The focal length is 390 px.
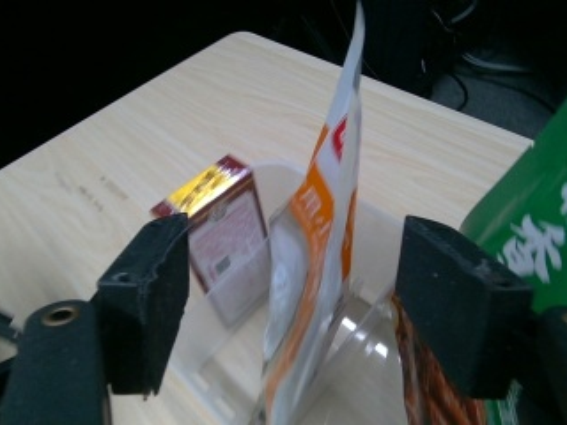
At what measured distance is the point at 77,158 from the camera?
436 mm

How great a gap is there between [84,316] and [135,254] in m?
0.017

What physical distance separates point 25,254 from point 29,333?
0.364m

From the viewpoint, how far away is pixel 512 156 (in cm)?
38.2

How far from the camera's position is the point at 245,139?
0.433m

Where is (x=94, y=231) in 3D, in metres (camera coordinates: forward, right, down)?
(0.365, -0.185, 0.018)

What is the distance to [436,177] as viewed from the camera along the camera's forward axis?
1.224 feet

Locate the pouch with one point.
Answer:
[316, 247]

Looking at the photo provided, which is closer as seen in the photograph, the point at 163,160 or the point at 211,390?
the point at 211,390

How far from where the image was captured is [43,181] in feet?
1.364

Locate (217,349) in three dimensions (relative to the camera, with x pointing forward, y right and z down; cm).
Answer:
(28.5, -5.0, 10.3)

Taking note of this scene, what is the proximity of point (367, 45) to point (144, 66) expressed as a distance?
82.6 cm

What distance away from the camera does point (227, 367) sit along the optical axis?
10.85 inches

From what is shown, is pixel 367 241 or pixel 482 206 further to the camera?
pixel 367 241

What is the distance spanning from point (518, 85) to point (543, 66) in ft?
0.639

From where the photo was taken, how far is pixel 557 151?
126 mm

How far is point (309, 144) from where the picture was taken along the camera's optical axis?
418 millimetres

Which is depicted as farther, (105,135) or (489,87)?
(489,87)
